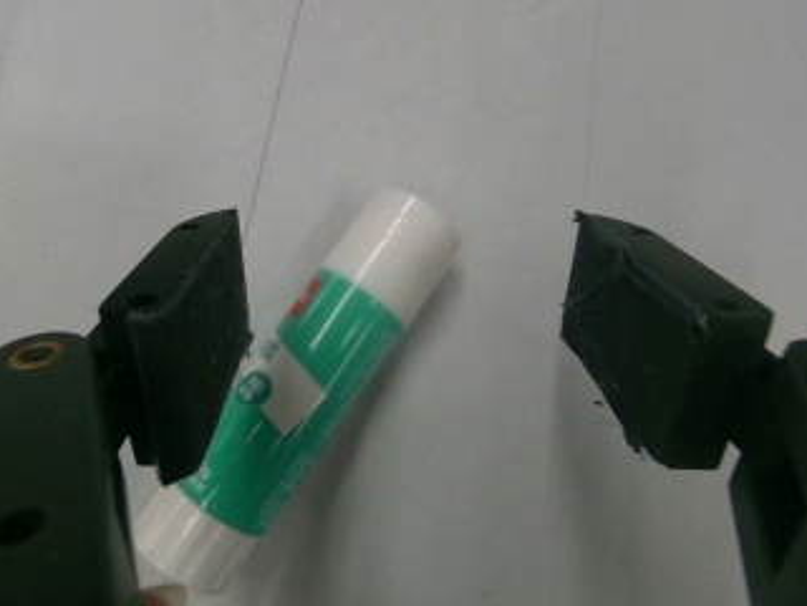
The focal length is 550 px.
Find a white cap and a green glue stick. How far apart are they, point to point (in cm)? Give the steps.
White cap: pixel (394, 251), depth ≈ 12.3 cm
Green glue stick: pixel (308, 367), depth ≈ 11.7 cm
Offset across the image ≈ 3.1 cm
Depth offset = 12.3 - 11.7 = 0.6 cm
Distance = √(offset across the image² + depth offset²) = √(3.1² + 0.6²) = 3.2 cm
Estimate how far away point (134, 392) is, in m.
0.074
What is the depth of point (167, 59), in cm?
16.5
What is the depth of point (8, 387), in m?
0.064
